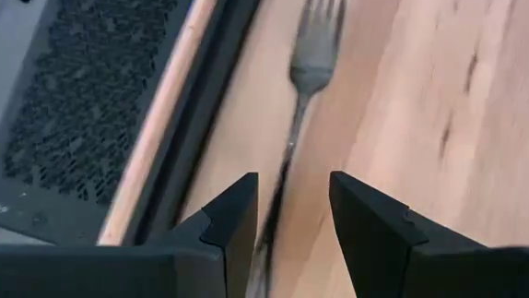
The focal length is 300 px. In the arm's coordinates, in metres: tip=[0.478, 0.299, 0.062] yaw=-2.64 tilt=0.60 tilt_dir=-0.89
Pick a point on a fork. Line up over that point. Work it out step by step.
Fork: pixel (315, 49)
Spot straight below the gripper: (300, 193)
Gap right in the image ~ 0.011 m
Gap up in the image ~ 0.081 m
Image right, in the arm's axes = (cos(yaw), sin(yaw)) = (cos(-2.64), sin(-2.64)) = (-0.877, -0.481)
Image up, in the arm's axes = (-sin(yaw), cos(yaw)) = (0.481, -0.877)
Move = gap right * image right + gap up * image up = 0.011 * (-0.877, -0.481) + 0.081 * (0.481, -0.877) = (0.029, -0.076) m
Target = tip + move = (0.478, 0.299) + (0.029, -0.076) = (0.507, 0.223) m
Length of the move = sqrt(0.029**2 + (-0.076)**2) = 0.081 m
Lined up already (within 0.02 m)? 0.081 >= 0.02, so no
